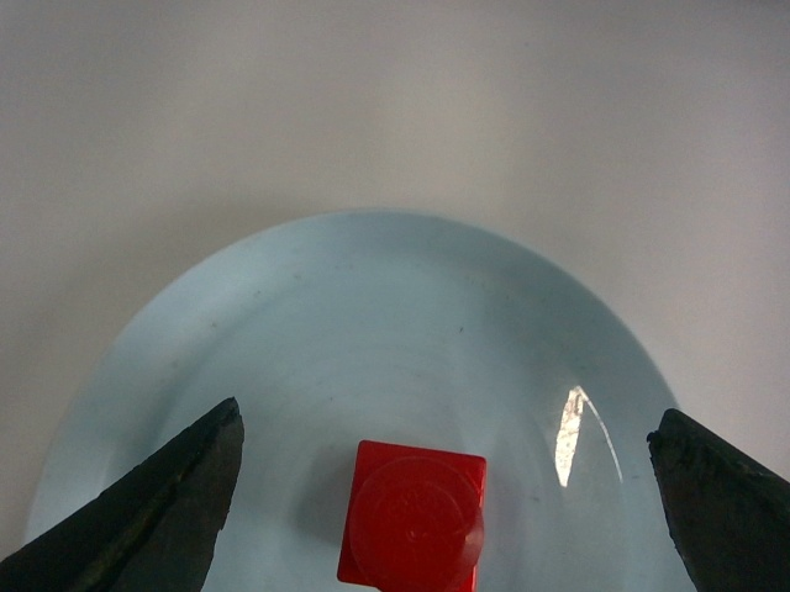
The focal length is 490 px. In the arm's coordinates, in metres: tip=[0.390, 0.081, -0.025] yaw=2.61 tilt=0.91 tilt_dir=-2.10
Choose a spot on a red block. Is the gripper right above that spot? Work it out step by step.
Red block: pixel (412, 537)
Where the gripper would land: (431, 448)
Offset right in the image ≈ -0.007 m
Offset up in the image ≈ -0.022 m
Image right, in the arm's axes = (cos(yaw), sin(yaw)) = (cos(2.61), sin(2.61)) = (-0.862, 0.507)
Image up, in the arm's axes = (-sin(yaw), cos(yaw)) = (-0.507, -0.862)
Move = offset right · image right + offset up · image up = -0.007 · (-0.862, 0.507) + (-0.022) · (-0.507, -0.862) = (0.017, 0.015) m
Target = tip + move = (0.390, 0.081) + (0.017, 0.015) = (0.407, 0.096) m
Length of the move = √(0.017² + 0.015²) = 0.023 m
Lined up (within 0.02 m)? 0.023 ≥ 0.02, so no
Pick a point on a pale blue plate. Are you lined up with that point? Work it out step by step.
Pale blue plate: pixel (401, 327)
Where the gripper would land: (431, 448)
Offset right in the image ≈ -0.010 m
Offset up in the image ≈ 0.039 m
Image right, in the arm's axes = (cos(yaw), sin(yaw)) = (cos(2.61), sin(2.61)) = (-0.862, 0.507)
Image up, in the arm's axes = (-sin(yaw), cos(yaw)) = (-0.507, -0.862)
Move = offset right · image right + offset up · image up = -0.010 · (-0.862, 0.507) + 0.039 · (-0.507, -0.862) = (-0.011, -0.039) m
Target = tip + move = (0.390, 0.081) + (-0.011, -0.039) = (0.379, 0.042) m
Length of the move = √((-0.011)² + (-0.039)²) = 0.041 m
Lined up (within 0.02 m)? 0.041 ≥ 0.02, so no
